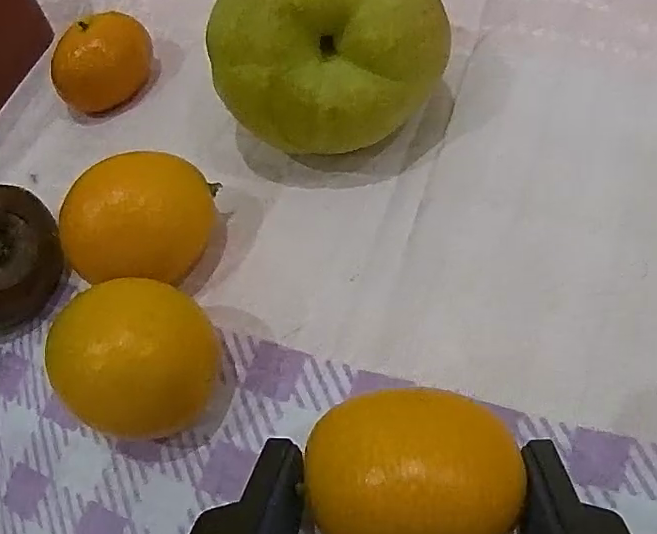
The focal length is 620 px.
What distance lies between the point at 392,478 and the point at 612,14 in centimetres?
17.9

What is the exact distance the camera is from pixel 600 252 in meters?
0.143

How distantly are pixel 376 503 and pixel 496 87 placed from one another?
0.435 feet

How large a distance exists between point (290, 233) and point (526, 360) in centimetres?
7.0

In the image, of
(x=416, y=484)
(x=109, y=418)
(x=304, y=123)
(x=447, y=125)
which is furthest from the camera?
(x=447, y=125)

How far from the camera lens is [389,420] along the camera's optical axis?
0.336 ft

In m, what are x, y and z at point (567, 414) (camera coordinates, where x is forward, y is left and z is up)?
(0.124, -0.052, -0.032)

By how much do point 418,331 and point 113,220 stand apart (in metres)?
0.078

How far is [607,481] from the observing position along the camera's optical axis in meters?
0.114

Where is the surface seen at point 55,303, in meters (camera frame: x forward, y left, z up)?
(0.169, 0.081, -0.010)

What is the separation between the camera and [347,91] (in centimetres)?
14.6

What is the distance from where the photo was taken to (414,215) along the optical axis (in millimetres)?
160

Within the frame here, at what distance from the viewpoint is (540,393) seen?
12.8 cm

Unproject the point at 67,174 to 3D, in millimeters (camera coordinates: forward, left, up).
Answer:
(198, 91, 32)

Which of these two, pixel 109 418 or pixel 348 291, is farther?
pixel 348 291

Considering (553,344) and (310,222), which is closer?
(553,344)

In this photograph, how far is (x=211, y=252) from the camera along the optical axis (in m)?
0.167

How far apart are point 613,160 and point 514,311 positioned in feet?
0.184

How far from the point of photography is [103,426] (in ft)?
0.411

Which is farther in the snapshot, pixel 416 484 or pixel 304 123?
pixel 304 123

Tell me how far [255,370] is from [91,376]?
4.1 cm

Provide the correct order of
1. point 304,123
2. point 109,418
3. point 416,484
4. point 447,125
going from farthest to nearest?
point 447,125
point 304,123
point 109,418
point 416,484

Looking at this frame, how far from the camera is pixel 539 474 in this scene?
0.098 m
